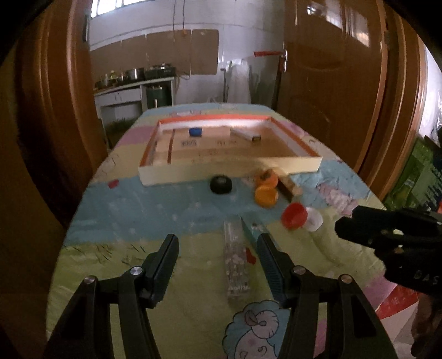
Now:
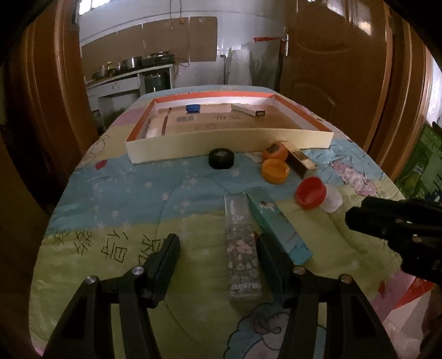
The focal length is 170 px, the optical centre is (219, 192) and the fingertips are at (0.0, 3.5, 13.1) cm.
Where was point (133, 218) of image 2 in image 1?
[149, 235]
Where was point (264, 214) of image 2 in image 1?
[254, 234]
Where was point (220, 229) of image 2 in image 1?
[220, 245]
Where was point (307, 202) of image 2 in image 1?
[292, 223]
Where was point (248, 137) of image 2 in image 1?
[245, 165]
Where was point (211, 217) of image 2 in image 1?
[212, 235]
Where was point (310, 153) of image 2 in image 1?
[299, 177]
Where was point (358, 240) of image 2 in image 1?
[335, 255]
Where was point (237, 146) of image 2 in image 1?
[235, 173]
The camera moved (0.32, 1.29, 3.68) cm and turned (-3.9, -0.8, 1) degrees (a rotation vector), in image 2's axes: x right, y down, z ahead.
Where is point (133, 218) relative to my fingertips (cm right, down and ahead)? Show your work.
Same point in image 1: (149, 235)
Lens distortion: too large to triangulate
Depth by eye ≈ 13.6 cm
Right of the camera ≈ -7.6 cm
Down from the camera ≈ 2.3 cm
From the fingertips = (right, down, depth) - fingertips = (-7.6, 2.3, 13.6) - (0.0, 3.5, 13.1) = (-7.6, -1.2, 0.5) cm
If I closed now, would that point be between the fingertips? no
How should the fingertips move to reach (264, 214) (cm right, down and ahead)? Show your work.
Same point in image 1: (254, 234)
Lens distortion: small
Without the rotation = (254, 234) rotated by (3.9, 0.8, -1) degrees = (257, 221)
Disparity in x = 257 - 264 = -7 px, too small to triangulate
Depth by eye ≈ 13.1 cm
Right of the camera ≈ 3.6 cm
Down from the camera ≈ 1.8 cm
From the fingertips = (right, down, depth) - fingertips = (3.6, 1.8, 13.1) - (0.0, 3.5, 13.1) = (3.6, -1.7, 0.0) cm
If I closed now, would that point be between the fingertips? maybe
